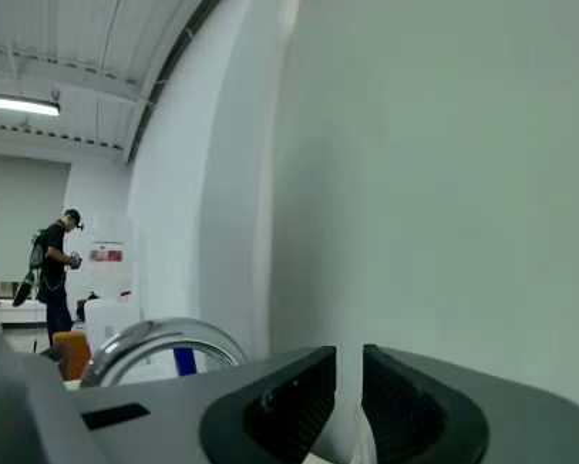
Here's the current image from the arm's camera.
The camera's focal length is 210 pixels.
Depth check: which is nearer the camera, the spot at 214,90 or the spot at 428,195?
Answer: the spot at 428,195
What's the range from the camera to the spot at 386,326, in centimetres? Roughly is fine. Spell it out.
Answer: twenty-nine centimetres
the spot at 465,56 further than 9 centimetres from cam
Answer yes or no.
Answer: yes
How far is the spot at 317,305 from where the picture was taken, in centimetres? Roughly is fine. Spell it out.
Answer: thirty-nine centimetres
Which one is more distant from the lens: the spot at 490,326 or the spot at 299,46?
Answer: the spot at 299,46
